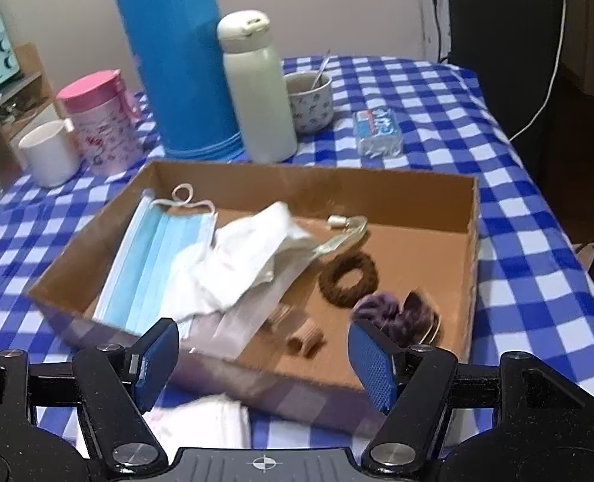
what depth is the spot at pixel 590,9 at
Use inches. 71.8 inches.
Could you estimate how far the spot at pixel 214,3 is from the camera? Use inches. 18.8 inches.
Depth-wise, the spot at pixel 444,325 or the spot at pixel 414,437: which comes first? The spot at pixel 414,437.
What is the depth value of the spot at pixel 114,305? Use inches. 13.9 inches.
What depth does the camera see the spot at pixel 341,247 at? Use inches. 15.9 inches.
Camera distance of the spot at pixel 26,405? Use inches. 2.5 inches.
